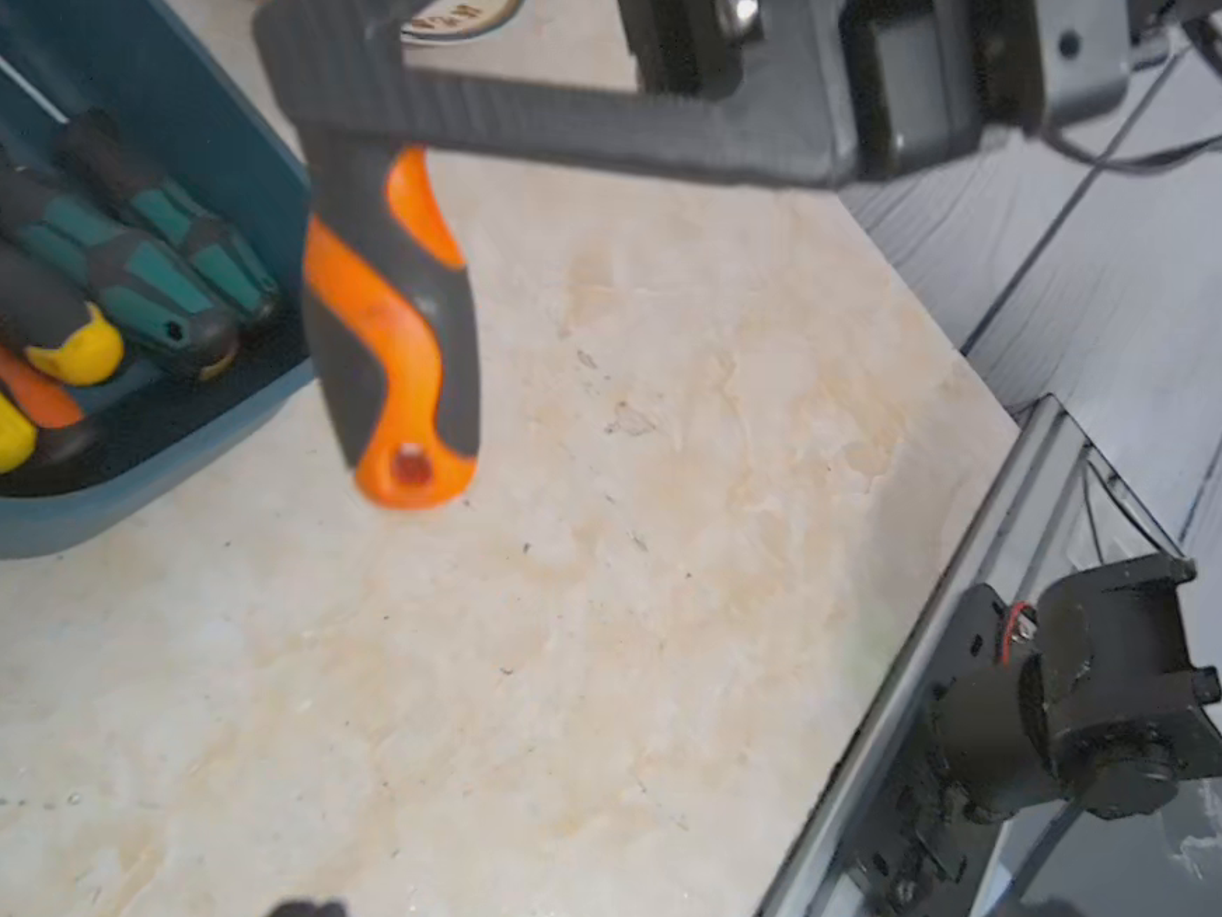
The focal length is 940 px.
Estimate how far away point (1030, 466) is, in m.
0.650
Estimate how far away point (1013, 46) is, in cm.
11.0
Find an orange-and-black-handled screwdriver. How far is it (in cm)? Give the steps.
Position in the image: (384, 262)
Opposite edges: (305, 326), (473, 311)
Span in the image = √((473 - 305)² + (326 - 311)²) = 169 px
Physical span ≈ 2.4 cm
Distance from the camera = focal length · physical span / span in the image = 940 · 2.4 / 169 = 13.3 cm
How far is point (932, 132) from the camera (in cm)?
11.5
